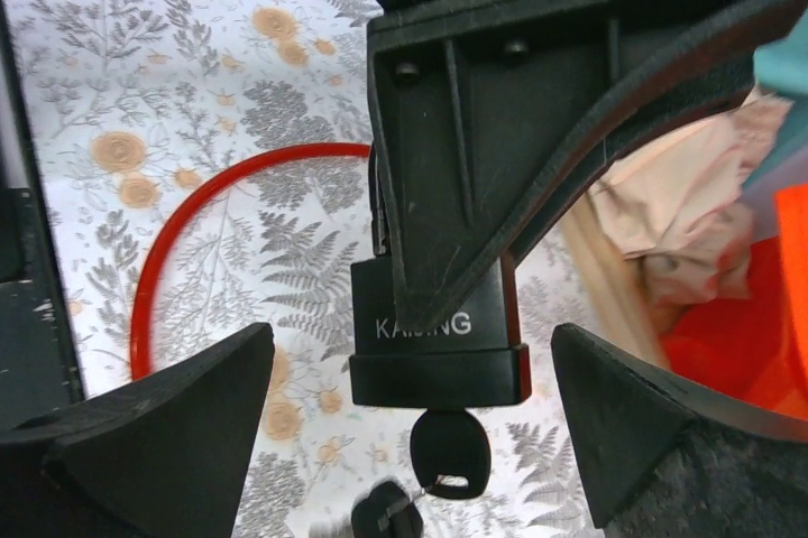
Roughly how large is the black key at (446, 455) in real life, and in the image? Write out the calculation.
True span ~ 2.5 cm
Edges: (411, 455), (490, 455)
Span in pixels = 490 - 411 = 79 px
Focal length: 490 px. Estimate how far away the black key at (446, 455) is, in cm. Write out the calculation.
Distance from the camera = focal length * true span / span in pixels = 490 * 2.5 / 79 = 15.5 cm
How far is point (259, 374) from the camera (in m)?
0.136
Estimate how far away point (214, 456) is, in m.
0.107
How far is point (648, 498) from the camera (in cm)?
8.9
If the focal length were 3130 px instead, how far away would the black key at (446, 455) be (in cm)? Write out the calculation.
Distance from the camera = focal length * true span / span in pixels = 3130 * 2.5 / 79 = 99.1 cm
